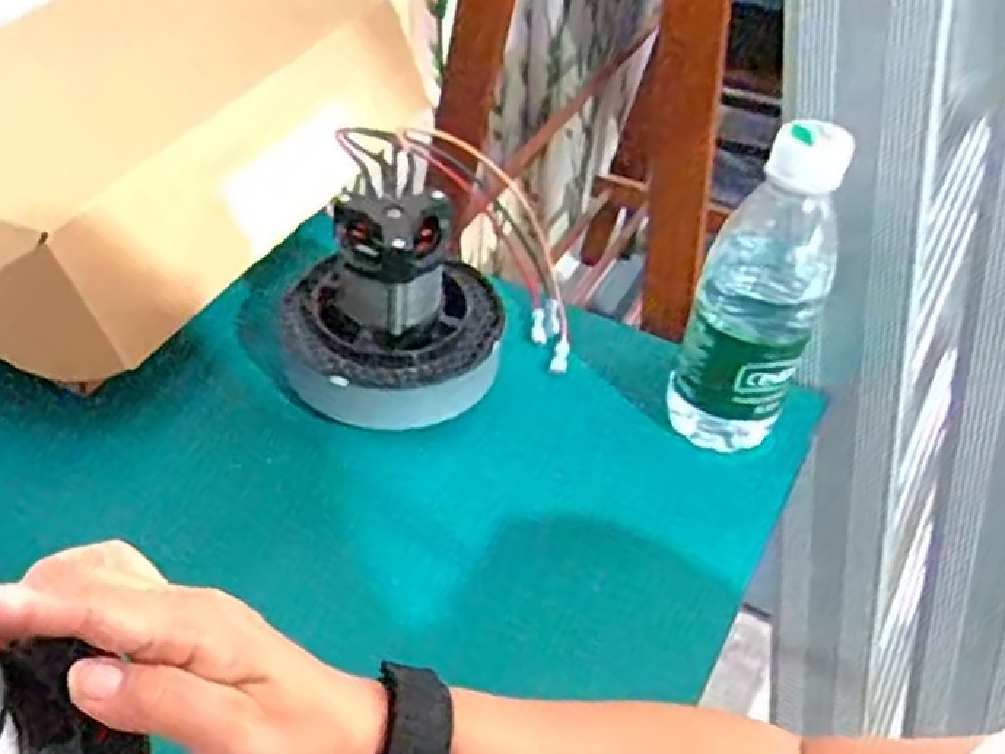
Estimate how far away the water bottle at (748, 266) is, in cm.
48.4
